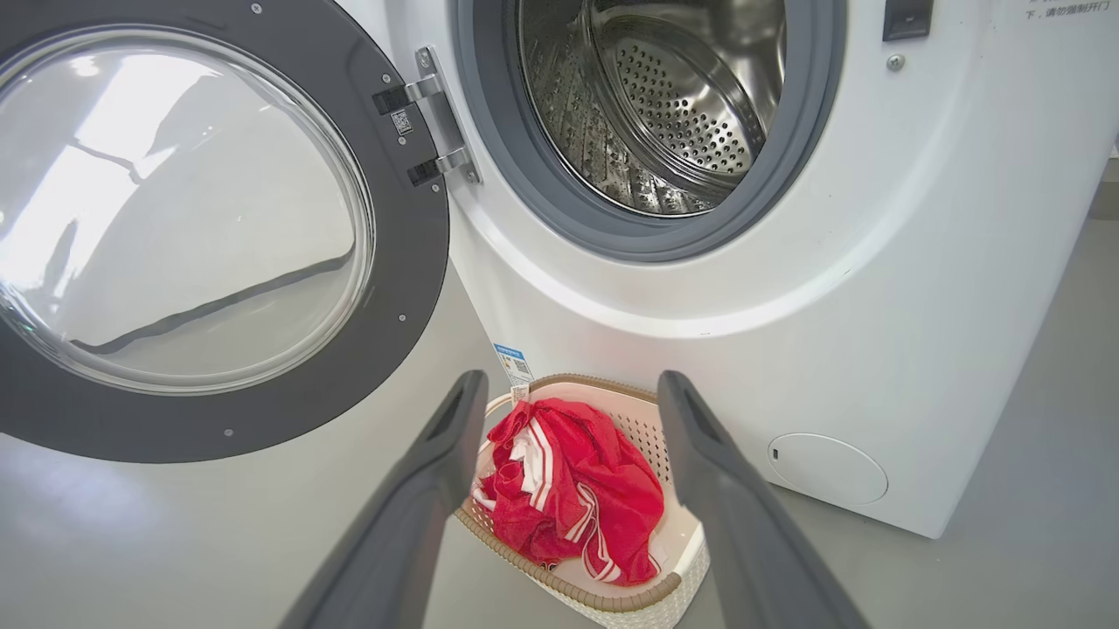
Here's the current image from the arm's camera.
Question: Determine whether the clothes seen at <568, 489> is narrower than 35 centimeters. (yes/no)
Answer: Yes.

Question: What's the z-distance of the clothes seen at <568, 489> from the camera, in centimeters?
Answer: 42.9 centimeters.

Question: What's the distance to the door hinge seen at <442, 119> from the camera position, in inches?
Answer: 16.8 inches.

